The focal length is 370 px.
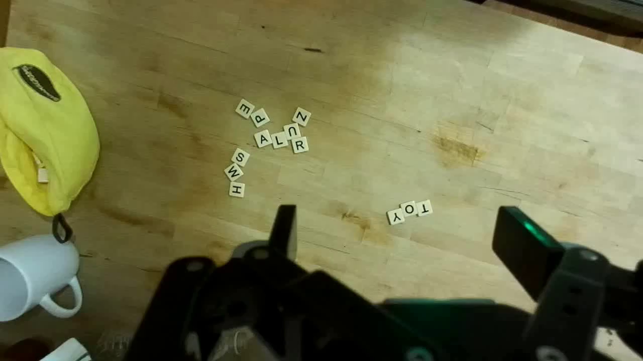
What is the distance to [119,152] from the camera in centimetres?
48.6

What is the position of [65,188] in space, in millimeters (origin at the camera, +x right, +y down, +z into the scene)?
(-317, 9, 453)

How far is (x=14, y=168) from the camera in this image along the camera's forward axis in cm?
44.7

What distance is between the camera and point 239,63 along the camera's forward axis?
460 mm

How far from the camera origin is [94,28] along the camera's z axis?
46.2cm

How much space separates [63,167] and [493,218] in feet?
1.77

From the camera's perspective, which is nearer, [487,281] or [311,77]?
[311,77]

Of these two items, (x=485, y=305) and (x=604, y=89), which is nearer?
(x=485, y=305)

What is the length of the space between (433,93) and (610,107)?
0.21 m

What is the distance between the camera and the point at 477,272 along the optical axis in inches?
19.31

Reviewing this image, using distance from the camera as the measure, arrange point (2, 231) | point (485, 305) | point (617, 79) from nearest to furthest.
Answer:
point (485, 305) → point (617, 79) → point (2, 231)

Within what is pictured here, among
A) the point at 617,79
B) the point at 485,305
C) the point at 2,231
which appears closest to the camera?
the point at 485,305

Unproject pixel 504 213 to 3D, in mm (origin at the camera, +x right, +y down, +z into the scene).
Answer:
(74, 13, 151)

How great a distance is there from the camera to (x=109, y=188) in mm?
495

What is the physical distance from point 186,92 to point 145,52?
70 mm

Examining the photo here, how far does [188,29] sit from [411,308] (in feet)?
1.53

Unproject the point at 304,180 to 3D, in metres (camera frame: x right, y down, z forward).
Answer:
(-0.026, -0.002, 0.481)

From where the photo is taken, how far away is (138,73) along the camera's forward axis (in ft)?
1.54

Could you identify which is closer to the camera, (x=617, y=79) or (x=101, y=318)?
(x=617, y=79)

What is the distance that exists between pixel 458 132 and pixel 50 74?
0.51m

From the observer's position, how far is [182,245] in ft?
1.65

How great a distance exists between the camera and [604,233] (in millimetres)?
472

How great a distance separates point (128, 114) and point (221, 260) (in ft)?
0.75
